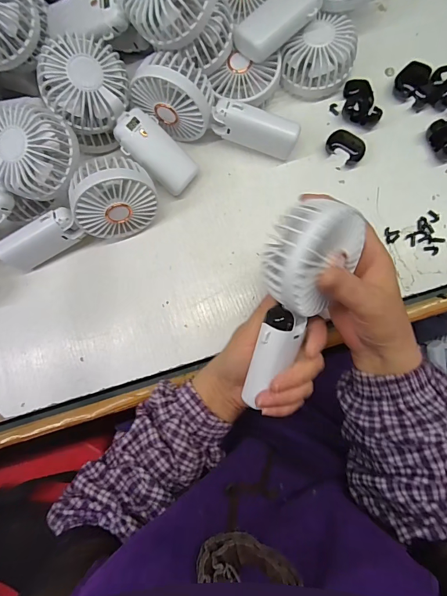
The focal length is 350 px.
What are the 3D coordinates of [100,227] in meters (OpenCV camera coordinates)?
(-0.132, -0.076, 0.377)

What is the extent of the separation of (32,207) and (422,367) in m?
0.42

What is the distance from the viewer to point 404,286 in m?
0.39

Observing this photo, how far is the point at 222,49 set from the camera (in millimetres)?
368

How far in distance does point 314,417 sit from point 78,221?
0.37m

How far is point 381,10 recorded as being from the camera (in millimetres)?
428

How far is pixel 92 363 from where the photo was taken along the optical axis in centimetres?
40.1

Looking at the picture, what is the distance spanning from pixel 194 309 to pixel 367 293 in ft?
0.66

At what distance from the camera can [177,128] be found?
0.39 meters

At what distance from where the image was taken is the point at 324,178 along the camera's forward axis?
40.5 cm

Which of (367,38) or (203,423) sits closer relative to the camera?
(203,423)

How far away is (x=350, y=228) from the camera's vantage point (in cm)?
25.7

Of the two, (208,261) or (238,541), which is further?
(208,261)

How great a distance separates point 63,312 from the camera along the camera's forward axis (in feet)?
1.36

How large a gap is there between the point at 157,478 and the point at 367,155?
412mm

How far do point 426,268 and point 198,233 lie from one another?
0.26 meters

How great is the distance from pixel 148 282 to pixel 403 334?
0.872 feet

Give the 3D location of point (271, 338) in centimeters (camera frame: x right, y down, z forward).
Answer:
(3.9, 3.3, 28.7)

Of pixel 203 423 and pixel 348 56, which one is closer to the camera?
pixel 203 423

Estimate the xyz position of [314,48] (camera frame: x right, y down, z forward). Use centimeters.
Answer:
(9.7, -26.5, 37.5)

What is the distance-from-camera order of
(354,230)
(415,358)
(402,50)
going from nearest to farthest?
(354,230) < (415,358) < (402,50)

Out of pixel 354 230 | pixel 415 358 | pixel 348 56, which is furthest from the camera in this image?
pixel 348 56

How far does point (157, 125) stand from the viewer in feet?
1.24
